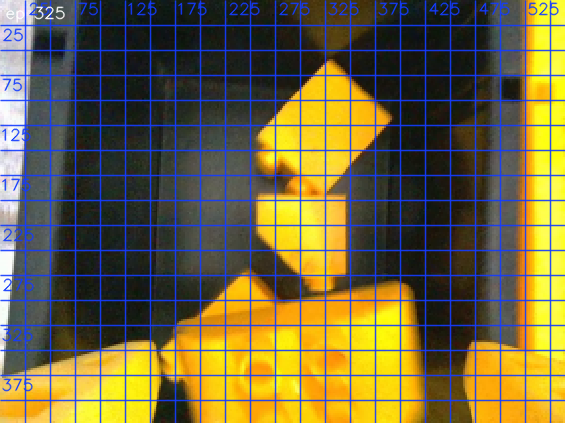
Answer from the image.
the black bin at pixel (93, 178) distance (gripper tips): 74 millimetres
